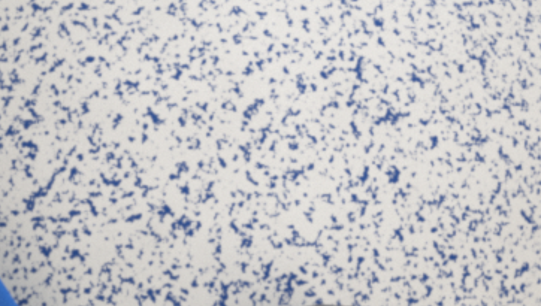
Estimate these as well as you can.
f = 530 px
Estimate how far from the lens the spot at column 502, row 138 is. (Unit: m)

About 0.231 m from the camera.

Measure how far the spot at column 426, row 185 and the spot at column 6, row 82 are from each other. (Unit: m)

Best guess: 0.180 m.

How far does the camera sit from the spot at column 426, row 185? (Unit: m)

Roughly 0.218 m from the viewpoint.

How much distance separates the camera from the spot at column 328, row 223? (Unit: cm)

It's about 20.6 cm away.

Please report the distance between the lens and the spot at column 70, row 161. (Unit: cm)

It's roughly 19.5 cm from the lens.

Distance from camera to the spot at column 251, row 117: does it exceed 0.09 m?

yes

